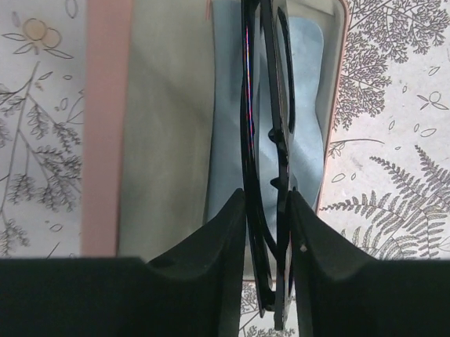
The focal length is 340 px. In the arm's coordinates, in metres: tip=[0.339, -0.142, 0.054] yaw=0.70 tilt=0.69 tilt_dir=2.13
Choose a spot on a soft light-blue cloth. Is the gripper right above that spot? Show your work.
Soft light-blue cloth: at (225, 179)
Spot straight below the gripper: (269, 195)
Error right in the image ≈ -0.020 m
Error up in the image ≈ -0.001 m
Image right, in the arm's axes = (cos(yaw), sin(yaw)) = (cos(0.70), sin(0.70)) = (0.765, 0.644)
Image up, in the arm's axes = (-sin(yaw), cos(yaw)) = (-0.644, 0.765)
Move = error right × image right + error up × image up = -0.020 × (0.765, 0.644) + (-0.001) × (-0.644, 0.765) = (-0.015, -0.014) m
Goal = tip + move = (0.339, -0.142) + (-0.015, -0.014) = (0.324, -0.156) m
Length of the move = √((-0.015)² + (-0.014)²) = 0.021 m
Lined up (within 0.02 m)? 0.021 ≥ 0.02, so no
